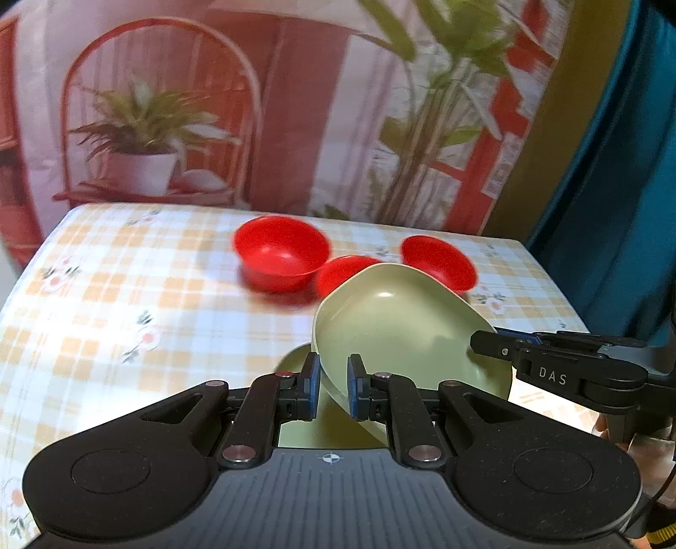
How far into the scene is the point at <121, 61>, counting from the camera? I need it in cm. 34.4 centimeters
Order the point at <555, 205> and the point at <285, 268> by distance to the camera: which is closest? the point at <285, 268>
Is the point at <375, 409> nearer to the point the photo was taken from than the point at <531, 243>? Return a boolean. true
checking depth order, the point at <196, 100> or the point at <354, 19> nearer the camera? the point at <354, 19>
Quick check: how far is the point at <375, 409> from the point at <285, 268>? I need it in cm. 32.8 centimeters
